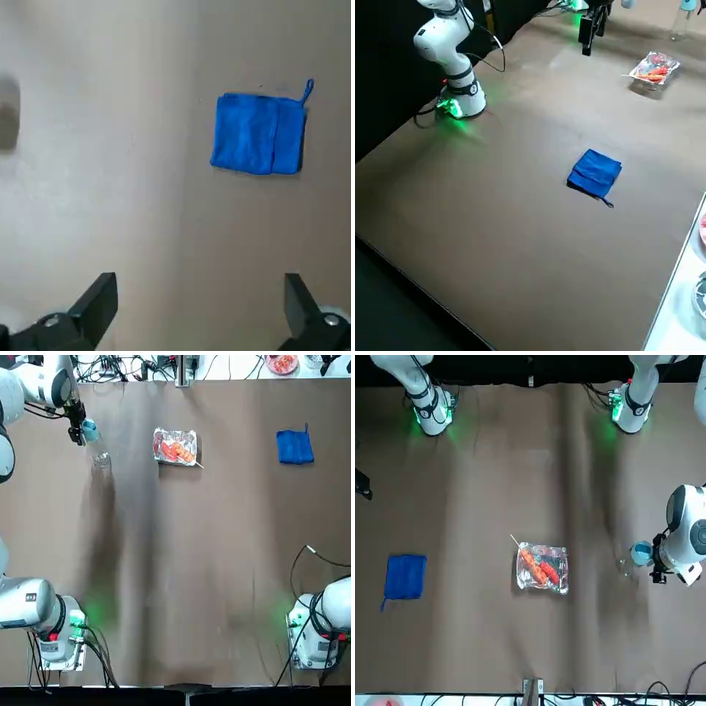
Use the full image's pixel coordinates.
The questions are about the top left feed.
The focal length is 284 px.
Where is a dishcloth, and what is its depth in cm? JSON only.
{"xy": [259, 133], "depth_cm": 55.5}
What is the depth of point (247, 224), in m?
0.59
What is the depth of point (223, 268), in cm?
60.6
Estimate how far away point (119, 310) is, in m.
0.62
